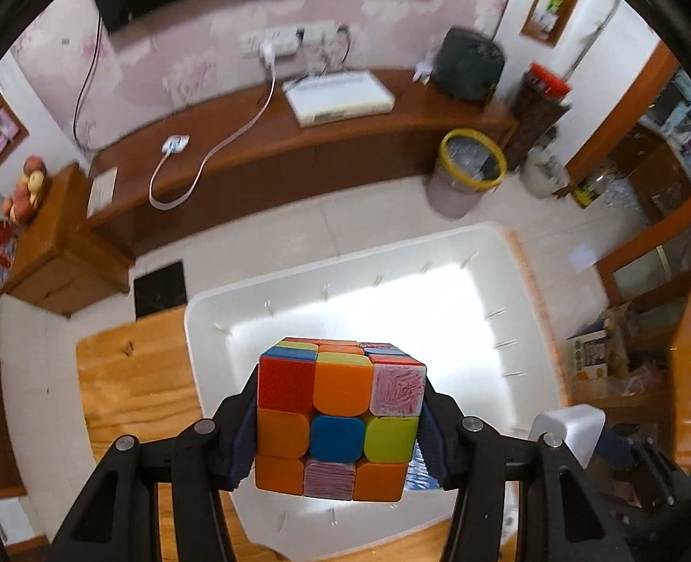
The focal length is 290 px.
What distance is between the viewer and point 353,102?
742 millimetres

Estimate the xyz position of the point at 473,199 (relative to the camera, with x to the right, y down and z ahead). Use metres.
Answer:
(0.461, -0.298, 0.929)

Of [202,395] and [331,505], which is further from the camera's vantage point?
[331,505]

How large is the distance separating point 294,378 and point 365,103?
0.874m

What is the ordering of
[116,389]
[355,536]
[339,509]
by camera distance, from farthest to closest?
[116,389], [339,509], [355,536]

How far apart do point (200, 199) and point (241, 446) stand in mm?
903

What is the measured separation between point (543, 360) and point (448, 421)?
8.24 inches

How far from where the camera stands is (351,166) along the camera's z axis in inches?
36.62

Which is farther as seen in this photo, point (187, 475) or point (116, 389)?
point (116, 389)

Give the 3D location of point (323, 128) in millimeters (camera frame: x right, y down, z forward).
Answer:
(-60, -443, 745)

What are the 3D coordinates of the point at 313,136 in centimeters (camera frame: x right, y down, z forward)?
(-8.6, -41.2, 73.3)

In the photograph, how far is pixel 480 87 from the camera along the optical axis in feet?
2.514

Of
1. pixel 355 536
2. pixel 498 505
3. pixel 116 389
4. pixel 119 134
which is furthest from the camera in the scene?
pixel 119 134

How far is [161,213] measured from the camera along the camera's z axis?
0.771 m

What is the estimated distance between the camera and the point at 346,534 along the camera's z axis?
0.543ft

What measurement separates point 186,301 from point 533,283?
3.265 ft

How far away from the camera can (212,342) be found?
0.750 feet

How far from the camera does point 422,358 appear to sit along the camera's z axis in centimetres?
27.7

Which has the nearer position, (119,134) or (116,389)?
(116,389)

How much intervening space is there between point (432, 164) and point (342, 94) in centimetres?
47.9

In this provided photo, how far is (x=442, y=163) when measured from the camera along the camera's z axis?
0.864 meters

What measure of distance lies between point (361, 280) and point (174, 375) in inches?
8.76

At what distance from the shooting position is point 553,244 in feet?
3.609
